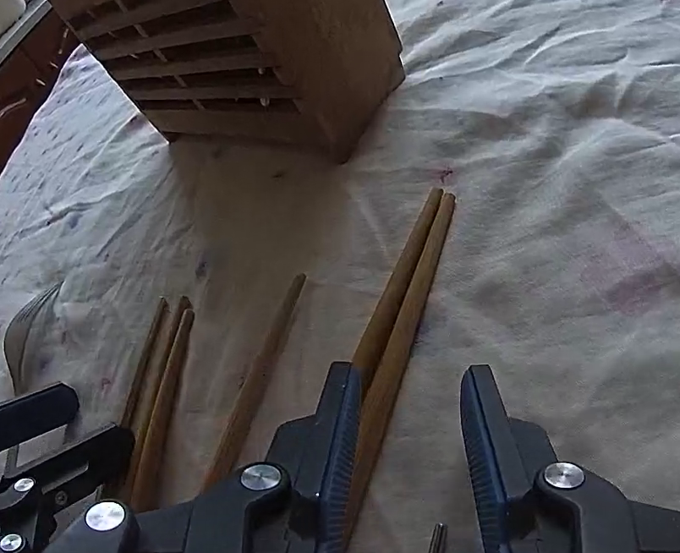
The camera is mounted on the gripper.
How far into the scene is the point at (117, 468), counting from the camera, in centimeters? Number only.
16.6
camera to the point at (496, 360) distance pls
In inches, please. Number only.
5.2
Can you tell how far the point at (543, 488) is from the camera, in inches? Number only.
3.0
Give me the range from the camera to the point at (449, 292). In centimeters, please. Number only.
15.1
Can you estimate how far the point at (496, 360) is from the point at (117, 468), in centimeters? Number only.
13.5
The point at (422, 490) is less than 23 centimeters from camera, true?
Yes.
